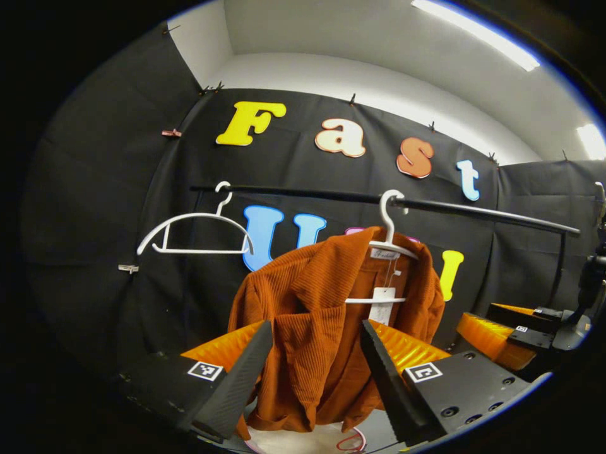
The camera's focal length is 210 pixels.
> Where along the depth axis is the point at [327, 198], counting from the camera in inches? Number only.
12.7
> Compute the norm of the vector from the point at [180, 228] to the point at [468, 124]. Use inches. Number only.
90.6
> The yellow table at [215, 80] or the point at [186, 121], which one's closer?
not in frame
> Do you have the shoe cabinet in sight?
no
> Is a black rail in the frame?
yes
